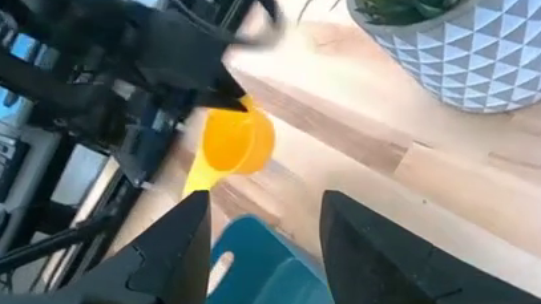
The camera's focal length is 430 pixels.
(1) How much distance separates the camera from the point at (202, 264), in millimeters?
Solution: 89 mm
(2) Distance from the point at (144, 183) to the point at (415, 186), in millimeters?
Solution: 432 mm
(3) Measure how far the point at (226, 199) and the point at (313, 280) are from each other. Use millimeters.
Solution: 172 mm
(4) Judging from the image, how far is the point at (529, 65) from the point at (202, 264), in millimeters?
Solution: 291 mm
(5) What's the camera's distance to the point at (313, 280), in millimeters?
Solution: 403 mm
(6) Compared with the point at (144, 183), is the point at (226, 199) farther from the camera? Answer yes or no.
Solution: no
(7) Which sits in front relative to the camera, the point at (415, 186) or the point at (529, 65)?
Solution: the point at (529, 65)
